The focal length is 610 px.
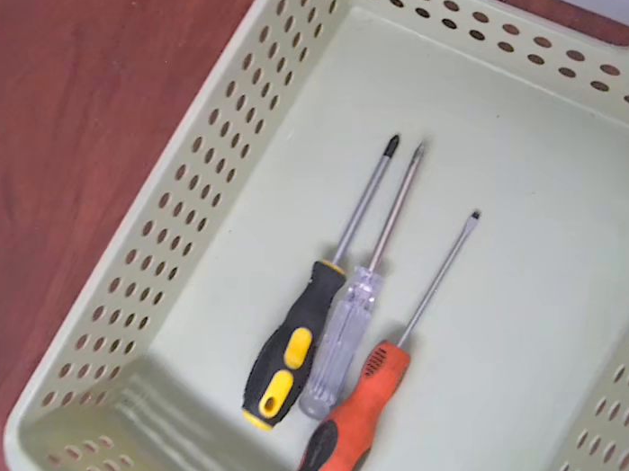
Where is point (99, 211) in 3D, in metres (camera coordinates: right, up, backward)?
(-0.137, 0.014, -0.367)

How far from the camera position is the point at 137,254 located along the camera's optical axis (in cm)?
28.6

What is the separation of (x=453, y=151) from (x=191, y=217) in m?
0.143

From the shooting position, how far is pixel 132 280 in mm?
293

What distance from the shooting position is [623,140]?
322mm

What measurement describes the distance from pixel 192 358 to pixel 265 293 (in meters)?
0.054

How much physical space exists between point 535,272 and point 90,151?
0.876 feet

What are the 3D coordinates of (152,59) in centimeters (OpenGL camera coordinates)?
(-10.7, 10.8, -38.0)

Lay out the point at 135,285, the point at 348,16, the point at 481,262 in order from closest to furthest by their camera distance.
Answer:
the point at 135,285 < the point at 481,262 < the point at 348,16

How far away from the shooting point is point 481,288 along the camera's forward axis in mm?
320

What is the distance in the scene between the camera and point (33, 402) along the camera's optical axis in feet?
0.874

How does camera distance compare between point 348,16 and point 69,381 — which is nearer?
point 69,381

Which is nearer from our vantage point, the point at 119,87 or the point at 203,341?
the point at 203,341

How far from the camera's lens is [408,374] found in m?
0.318

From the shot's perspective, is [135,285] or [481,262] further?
[481,262]

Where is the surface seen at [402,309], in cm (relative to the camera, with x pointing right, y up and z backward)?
(4.2, -3.4, -32.4)

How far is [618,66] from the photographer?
0.289 metres

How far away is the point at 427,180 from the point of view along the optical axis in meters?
0.334

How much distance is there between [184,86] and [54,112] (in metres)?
0.097

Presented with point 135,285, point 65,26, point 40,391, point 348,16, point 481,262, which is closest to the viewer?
point 40,391

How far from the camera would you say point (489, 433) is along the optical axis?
12.11 inches

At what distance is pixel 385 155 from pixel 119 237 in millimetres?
149

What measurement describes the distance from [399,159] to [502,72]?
67 mm
